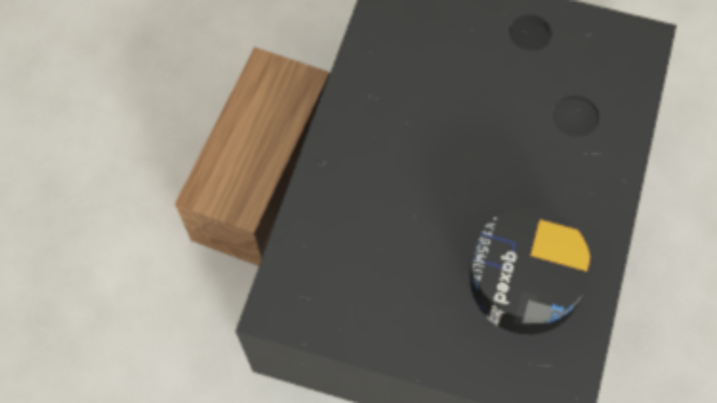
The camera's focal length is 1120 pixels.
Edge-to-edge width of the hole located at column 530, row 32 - 19 mm
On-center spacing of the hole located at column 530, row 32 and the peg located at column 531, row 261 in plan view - 115 mm
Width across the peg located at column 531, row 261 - 45 mm
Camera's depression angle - 67 degrees
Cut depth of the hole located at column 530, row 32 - 6 mm
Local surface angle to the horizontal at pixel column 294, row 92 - 0 degrees
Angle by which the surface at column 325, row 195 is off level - 0 degrees
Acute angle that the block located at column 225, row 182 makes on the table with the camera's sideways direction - 68 degrees
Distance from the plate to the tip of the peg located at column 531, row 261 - 21 mm
